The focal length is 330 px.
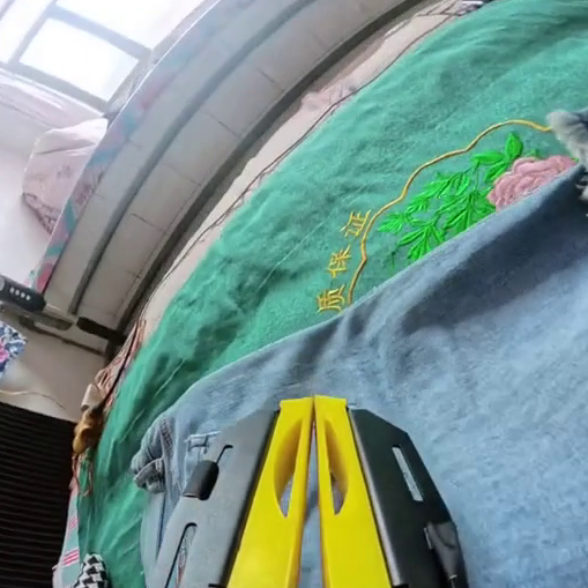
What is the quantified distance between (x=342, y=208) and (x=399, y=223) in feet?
0.266

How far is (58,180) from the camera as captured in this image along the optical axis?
1.866m

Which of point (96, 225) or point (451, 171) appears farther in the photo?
point (96, 225)

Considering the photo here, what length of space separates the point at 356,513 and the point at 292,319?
246mm

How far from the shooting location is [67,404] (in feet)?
3.598

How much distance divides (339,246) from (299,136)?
348 millimetres

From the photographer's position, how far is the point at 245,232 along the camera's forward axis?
448 mm

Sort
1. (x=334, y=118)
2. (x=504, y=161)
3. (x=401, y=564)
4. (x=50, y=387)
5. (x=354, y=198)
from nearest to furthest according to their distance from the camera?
(x=401, y=564) → (x=504, y=161) → (x=354, y=198) → (x=334, y=118) → (x=50, y=387)

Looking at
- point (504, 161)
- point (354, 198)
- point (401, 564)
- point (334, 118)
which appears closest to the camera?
point (401, 564)

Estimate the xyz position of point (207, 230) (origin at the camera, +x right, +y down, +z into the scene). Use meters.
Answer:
(-0.177, -0.137, 0.680)

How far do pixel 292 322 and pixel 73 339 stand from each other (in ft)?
5.206

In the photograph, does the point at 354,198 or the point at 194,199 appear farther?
the point at 194,199

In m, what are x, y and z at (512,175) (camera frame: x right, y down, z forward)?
(0.157, -0.102, 0.213)

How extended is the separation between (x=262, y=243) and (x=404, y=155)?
0.618 feet

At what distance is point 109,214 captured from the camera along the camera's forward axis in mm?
1228

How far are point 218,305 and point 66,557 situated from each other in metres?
0.835

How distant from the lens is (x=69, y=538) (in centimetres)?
58.9

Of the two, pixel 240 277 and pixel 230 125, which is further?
pixel 230 125

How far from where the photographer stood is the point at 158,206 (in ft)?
4.223

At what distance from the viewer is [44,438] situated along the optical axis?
0.863m

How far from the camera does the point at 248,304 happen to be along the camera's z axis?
39.2 cm

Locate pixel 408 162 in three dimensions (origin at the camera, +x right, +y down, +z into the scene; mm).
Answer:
(107, -135, 307)

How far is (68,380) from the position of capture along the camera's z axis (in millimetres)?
1226
